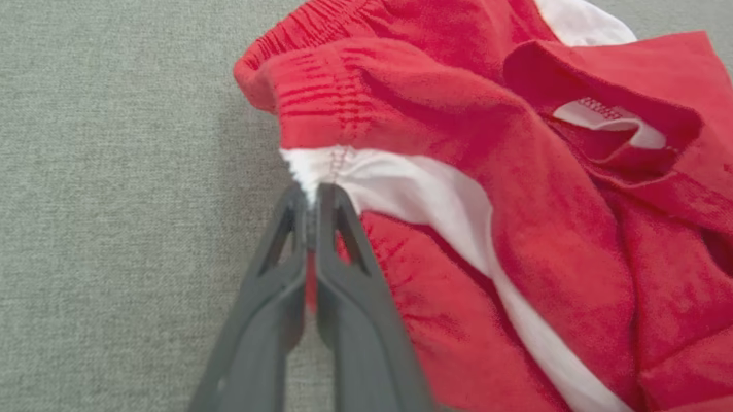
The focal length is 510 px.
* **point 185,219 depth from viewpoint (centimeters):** 15.7
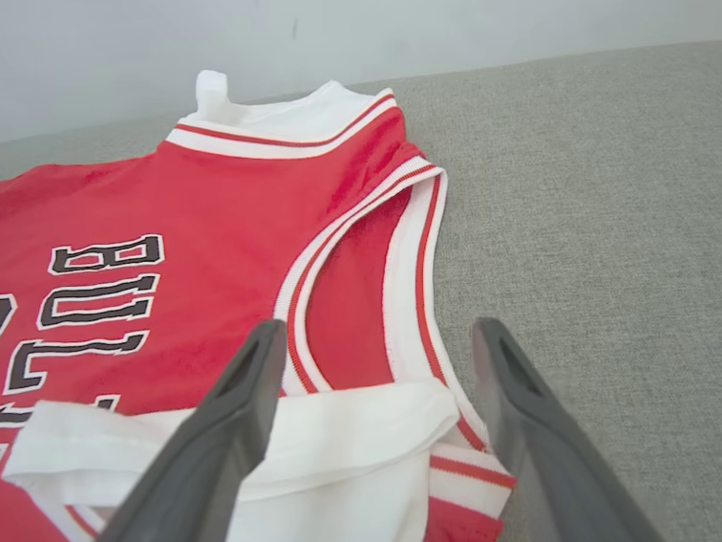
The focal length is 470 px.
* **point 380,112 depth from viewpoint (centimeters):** 25.9
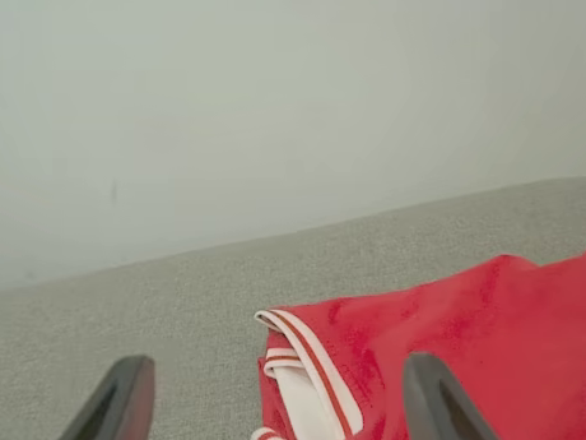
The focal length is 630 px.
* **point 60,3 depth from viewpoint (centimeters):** 53.1
